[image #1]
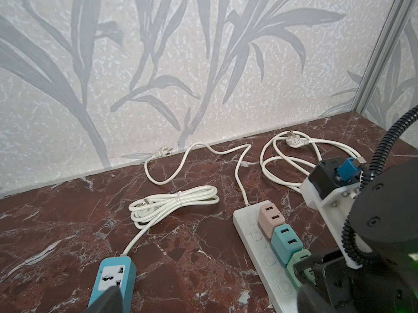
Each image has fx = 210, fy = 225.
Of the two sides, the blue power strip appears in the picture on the left.
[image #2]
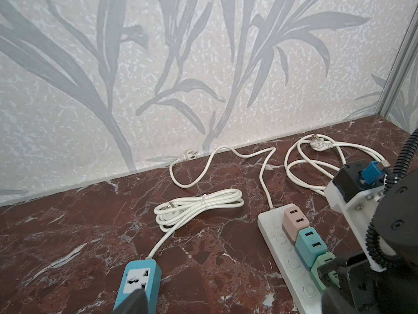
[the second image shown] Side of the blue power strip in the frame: left.
